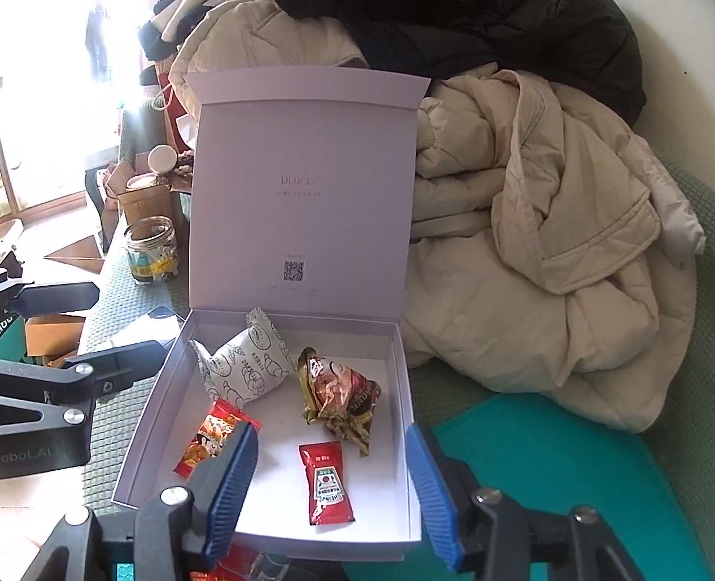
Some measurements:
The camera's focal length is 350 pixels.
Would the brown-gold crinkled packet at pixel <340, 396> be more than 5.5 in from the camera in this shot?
Yes.

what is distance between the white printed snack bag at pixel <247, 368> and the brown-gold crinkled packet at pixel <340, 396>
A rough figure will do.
4 in.

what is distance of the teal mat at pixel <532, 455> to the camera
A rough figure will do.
12 in.

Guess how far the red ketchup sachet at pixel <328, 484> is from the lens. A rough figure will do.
10 in.

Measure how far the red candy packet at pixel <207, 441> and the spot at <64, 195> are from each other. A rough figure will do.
88 in.

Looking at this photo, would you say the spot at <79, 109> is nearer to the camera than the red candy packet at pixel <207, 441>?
No.

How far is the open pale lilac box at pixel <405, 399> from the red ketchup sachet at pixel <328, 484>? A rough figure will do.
4 in.

